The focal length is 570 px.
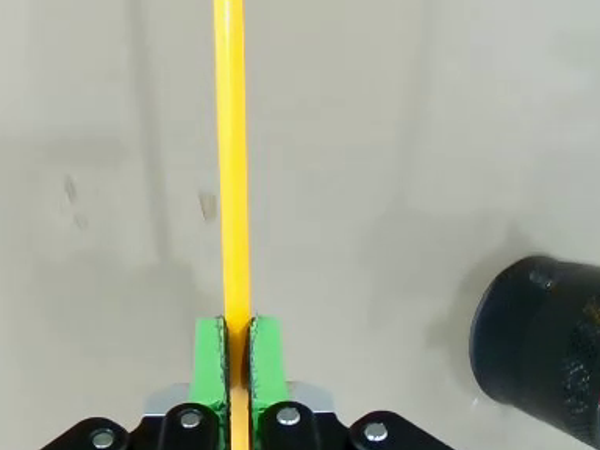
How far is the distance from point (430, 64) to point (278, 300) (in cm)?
13.2

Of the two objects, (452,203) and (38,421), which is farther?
(452,203)

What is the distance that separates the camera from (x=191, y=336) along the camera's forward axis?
24.0 cm

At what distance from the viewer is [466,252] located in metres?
0.273

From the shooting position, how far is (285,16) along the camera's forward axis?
0.791 feet

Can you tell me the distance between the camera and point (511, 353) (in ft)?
0.814

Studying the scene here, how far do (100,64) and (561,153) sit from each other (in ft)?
0.780

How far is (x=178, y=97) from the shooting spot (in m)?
0.232

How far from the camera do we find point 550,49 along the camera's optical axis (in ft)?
0.920

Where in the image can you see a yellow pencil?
(228, 117)

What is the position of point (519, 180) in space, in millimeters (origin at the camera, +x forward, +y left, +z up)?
(279, -114, 22)

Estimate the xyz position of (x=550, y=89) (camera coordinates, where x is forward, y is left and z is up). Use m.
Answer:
(0.282, -0.138, 0.071)

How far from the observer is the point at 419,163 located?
0.862 feet

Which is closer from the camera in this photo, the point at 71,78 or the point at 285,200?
the point at 71,78

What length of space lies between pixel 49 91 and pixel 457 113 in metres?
0.189

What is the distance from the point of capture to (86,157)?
0.224 meters

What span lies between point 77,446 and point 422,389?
0.209 meters
